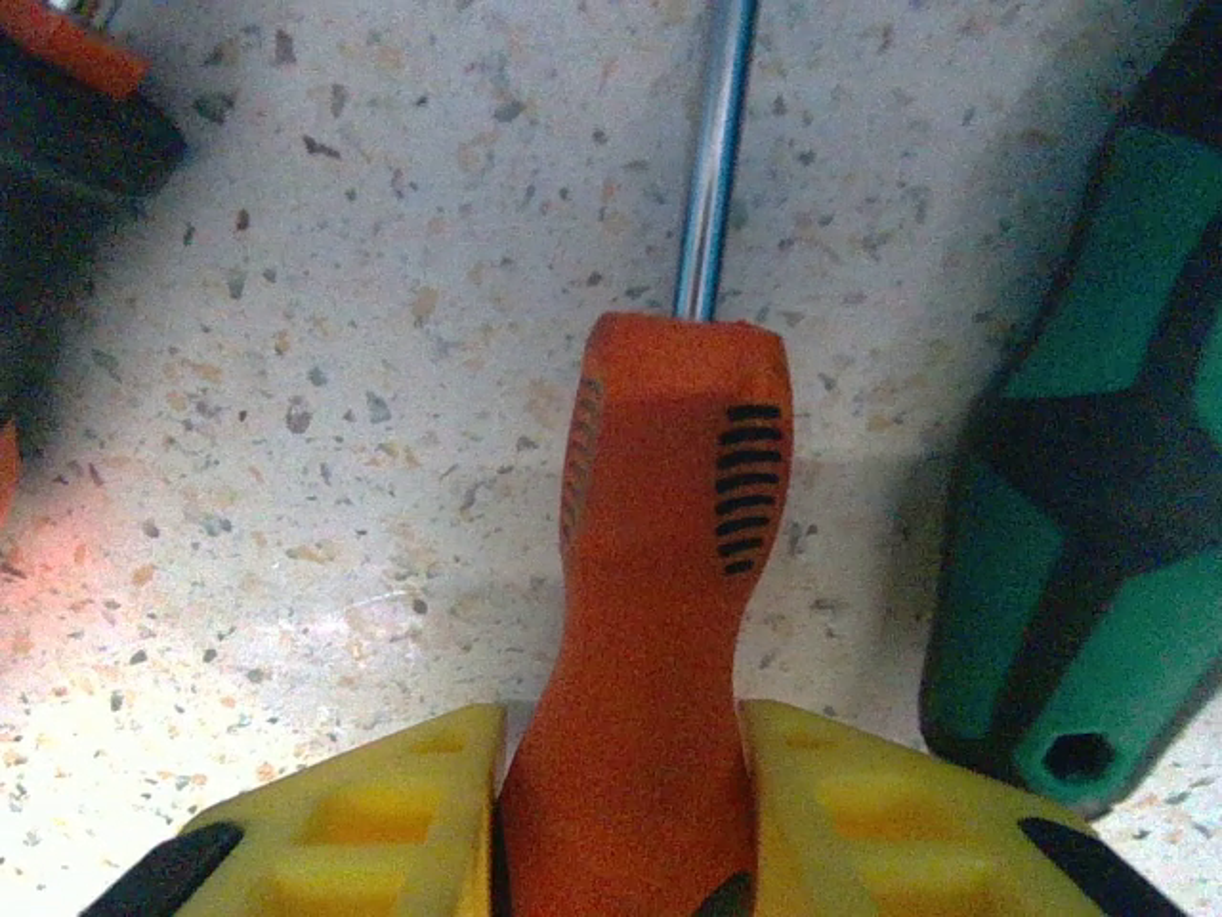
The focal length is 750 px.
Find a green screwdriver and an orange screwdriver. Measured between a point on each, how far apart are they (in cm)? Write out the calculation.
Green screwdriver: at (1075, 644), depth ~ 6.6 cm
Orange screwdriver: at (625, 797), depth ~ 7.0 cm
Difference in the image plane ~ 4.3 cm
Depth difference = 7.0 - 6.6 = 0.4 cm
Straight-line distance = sqrt(difference in the image plane**2 + depth difference**2) = sqrt(4.3**2 + 0.4**2) = 4.3 cm
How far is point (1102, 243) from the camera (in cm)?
6.5
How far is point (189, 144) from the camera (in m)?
0.08
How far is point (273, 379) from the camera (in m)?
0.09
